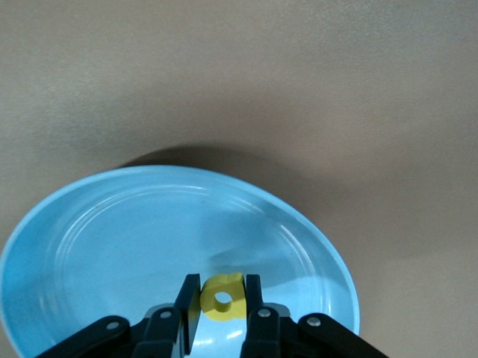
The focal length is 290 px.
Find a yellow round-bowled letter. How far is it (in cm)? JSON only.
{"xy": [211, 307], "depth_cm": 14.2}
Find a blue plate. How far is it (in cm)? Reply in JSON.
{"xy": [112, 247], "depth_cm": 16.4}
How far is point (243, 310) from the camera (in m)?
0.143
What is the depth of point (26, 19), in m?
0.127
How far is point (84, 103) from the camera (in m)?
0.140
